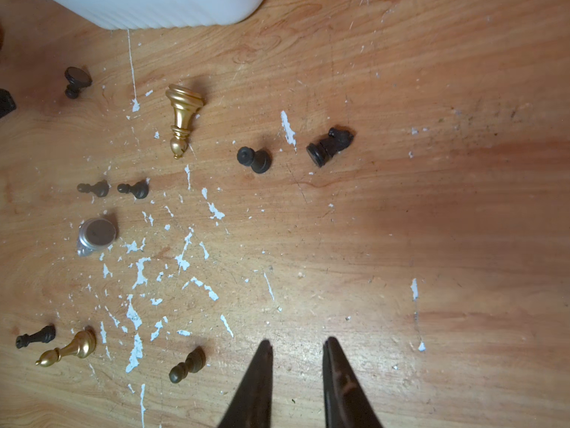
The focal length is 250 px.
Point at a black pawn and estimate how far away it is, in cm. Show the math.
Location: (256, 160)
Edges: (239, 149), (269, 167)
Size in pixels = sqrt((269 - 239)^2 + (167 - 149)^2) = 35 px
Physical size ≈ 2.8 cm
Depth = focal length * physical size / size in pixels = 250 * 2.8 / 35 = 20.0 cm
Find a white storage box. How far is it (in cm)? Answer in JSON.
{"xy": [112, 9], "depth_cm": 21.6}
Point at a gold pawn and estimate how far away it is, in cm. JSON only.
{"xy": [82, 346], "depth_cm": 25.3}
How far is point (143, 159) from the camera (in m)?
0.252
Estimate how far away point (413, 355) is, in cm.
16.2
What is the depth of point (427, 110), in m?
0.165
